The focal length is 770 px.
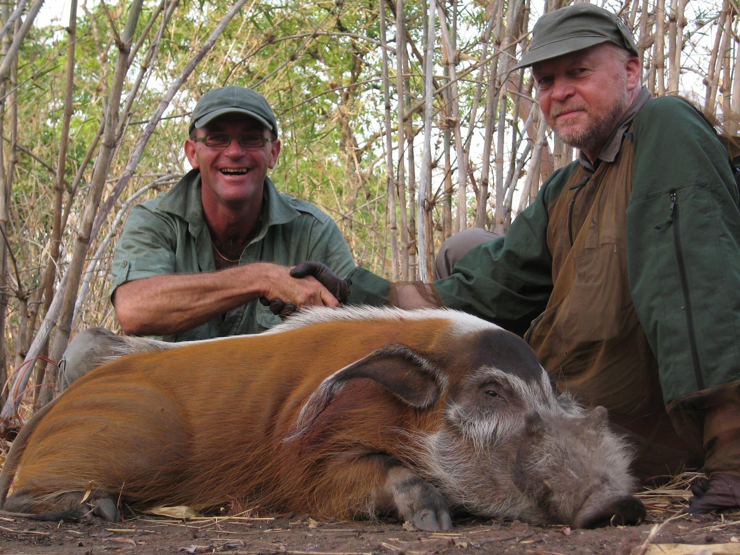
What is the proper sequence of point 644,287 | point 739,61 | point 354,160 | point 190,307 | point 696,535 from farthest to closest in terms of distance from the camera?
point 354,160
point 739,61
point 190,307
point 644,287
point 696,535

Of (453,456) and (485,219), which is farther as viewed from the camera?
(485,219)

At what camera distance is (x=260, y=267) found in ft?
12.7

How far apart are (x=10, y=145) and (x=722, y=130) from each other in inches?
168

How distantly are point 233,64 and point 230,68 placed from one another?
27 cm

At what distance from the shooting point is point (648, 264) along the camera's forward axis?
9.07 ft

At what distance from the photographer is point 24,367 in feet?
14.8

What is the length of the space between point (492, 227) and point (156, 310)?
297 centimetres

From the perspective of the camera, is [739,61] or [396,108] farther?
[396,108]

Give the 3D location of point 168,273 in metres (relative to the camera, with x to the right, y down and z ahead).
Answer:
(-1.06, -0.02, 4.04)

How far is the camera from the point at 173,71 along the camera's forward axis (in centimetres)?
758

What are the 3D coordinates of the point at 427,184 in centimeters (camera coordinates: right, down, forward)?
(34, -56, 462)

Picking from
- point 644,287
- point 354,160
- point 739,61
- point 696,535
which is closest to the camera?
point 696,535

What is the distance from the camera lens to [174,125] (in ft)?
24.3

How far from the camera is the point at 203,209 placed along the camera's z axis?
14.8 ft

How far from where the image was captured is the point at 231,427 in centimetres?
305

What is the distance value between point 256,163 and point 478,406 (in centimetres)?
220

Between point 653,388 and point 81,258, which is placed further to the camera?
point 81,258

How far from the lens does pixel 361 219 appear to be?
359 inches

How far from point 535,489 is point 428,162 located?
7.92ft

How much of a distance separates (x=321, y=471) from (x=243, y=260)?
1.86 meters

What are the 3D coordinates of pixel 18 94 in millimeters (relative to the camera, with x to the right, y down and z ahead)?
(-2978, -1554, 6500)

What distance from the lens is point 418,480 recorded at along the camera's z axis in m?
2.65
